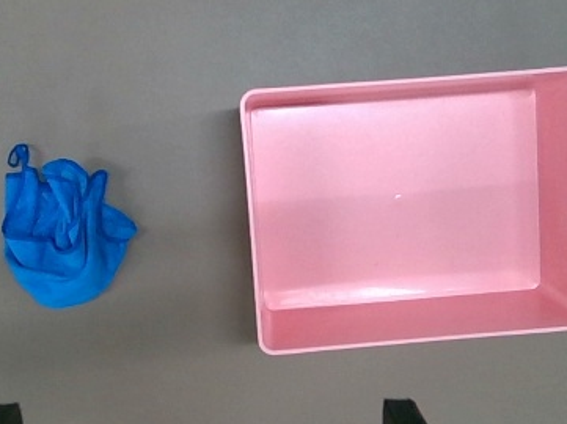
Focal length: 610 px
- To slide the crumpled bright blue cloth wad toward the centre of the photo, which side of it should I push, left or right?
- Left.
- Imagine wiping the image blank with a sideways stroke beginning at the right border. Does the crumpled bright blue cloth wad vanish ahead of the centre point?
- No.
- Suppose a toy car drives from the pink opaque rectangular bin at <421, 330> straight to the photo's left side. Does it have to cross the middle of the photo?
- Yes.
